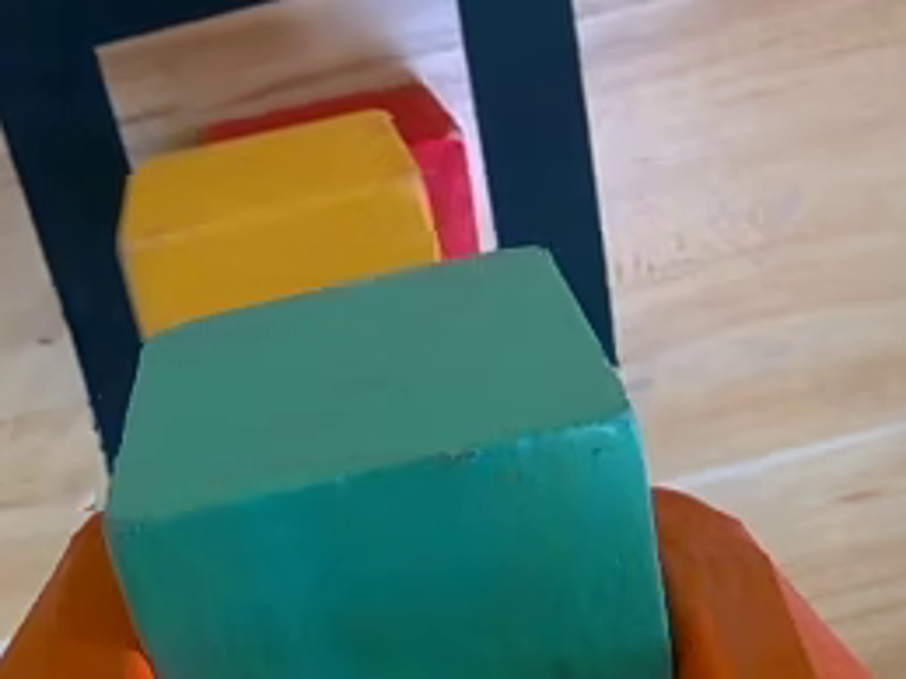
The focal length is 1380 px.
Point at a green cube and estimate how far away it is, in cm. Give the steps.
Position in the image: (400, 565)
Endpoints: (139, 628), (650, 525)
Size in pixels = sqrt((650 - 139)^2 + (628 - 525)^2) = 521 px
Physical size ≈ 4.1 cm
Depth = focal length * physical size / size in pixels = 1380 * 4.1 / 521 = 10.9 cm
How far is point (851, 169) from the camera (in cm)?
25.7
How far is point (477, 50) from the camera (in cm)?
24.1
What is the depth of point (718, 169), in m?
0.255
